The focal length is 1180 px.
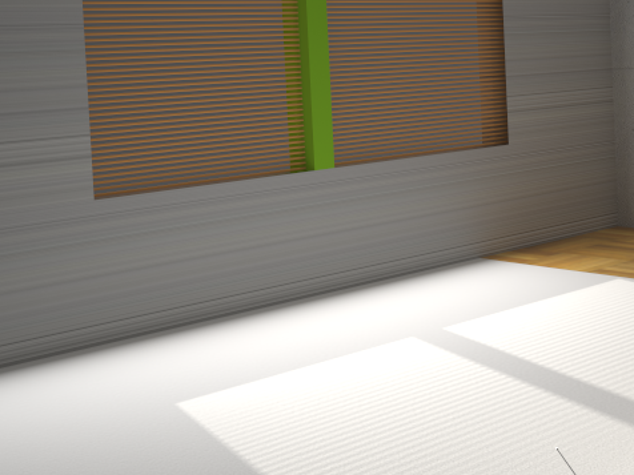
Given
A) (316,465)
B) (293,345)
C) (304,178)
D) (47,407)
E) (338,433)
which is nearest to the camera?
(316,465)

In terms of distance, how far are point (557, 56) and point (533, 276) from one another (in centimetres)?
172

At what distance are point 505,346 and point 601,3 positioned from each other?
3512mm

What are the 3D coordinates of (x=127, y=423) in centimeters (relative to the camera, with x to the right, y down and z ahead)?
(-66, 65, 440)

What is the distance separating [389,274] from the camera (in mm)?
6691

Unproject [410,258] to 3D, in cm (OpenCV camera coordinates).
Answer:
(54, 12, 679)

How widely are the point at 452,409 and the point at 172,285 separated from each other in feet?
6.52

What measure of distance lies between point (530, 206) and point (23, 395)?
11.9 feet

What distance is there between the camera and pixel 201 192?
5871 millimetres

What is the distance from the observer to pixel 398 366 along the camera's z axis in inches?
192

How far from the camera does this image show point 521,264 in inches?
270

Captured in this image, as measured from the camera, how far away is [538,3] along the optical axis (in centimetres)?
729

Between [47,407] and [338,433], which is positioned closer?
[338,433]

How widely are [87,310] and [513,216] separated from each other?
288cm

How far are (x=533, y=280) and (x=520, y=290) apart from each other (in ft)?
0.90

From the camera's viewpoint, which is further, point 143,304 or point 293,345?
point 143,304

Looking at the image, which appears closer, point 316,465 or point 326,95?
point 316,465

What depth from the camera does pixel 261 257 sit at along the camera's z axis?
6.13m

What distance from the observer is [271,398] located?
15.0ft

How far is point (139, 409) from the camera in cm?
457

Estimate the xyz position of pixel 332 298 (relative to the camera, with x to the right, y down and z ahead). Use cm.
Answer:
(9, 32, 627)

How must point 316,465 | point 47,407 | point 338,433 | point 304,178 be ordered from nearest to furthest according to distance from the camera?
point 316,465 < point 338,433 < point 47,407 < point 304,178

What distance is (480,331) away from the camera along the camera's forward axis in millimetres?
5335
